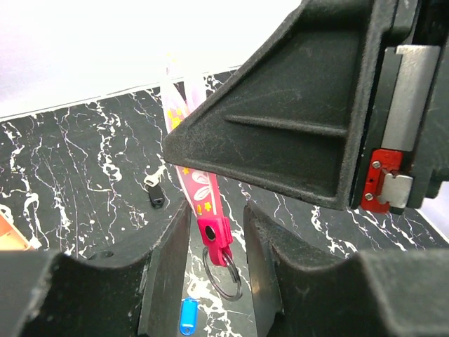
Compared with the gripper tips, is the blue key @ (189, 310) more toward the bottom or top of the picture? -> bottom
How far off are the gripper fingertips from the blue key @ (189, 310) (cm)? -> 30 cm
